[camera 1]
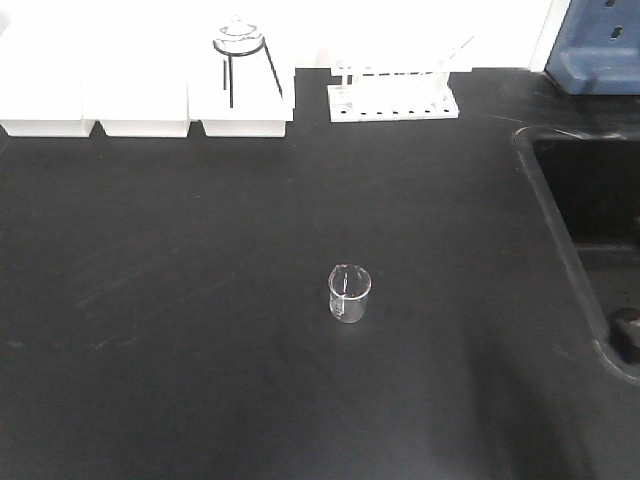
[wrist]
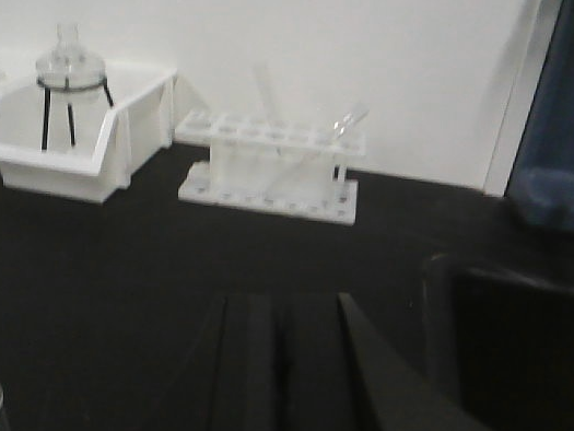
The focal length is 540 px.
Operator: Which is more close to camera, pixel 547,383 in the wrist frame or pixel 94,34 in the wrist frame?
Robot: pixel 547,383 in the wrist frame
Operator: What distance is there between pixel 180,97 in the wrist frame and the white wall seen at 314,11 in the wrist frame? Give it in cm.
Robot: 23.2 centimeters
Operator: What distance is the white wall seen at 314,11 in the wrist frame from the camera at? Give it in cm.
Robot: 67.5 centimeters
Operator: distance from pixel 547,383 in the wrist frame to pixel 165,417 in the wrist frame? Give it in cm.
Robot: 64.3 centimeters
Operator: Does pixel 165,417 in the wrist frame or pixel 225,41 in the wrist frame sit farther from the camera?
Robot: pixel 225,41 in the wrist frame
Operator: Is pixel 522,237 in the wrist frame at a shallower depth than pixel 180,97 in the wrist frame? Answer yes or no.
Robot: yes
